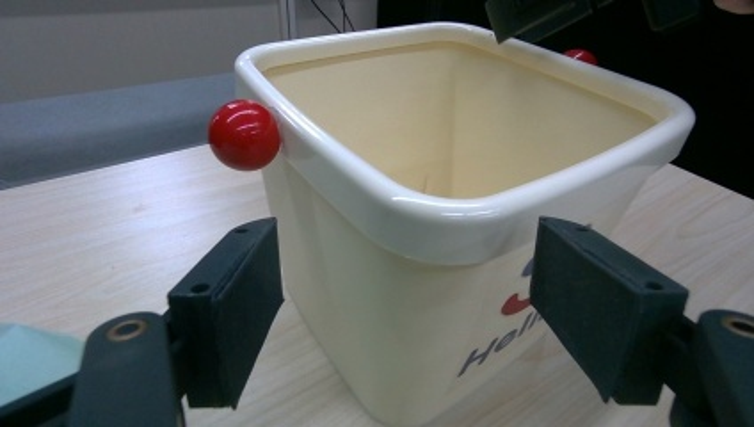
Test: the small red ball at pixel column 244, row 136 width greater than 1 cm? Yes
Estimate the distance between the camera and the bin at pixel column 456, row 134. 27.9 cm
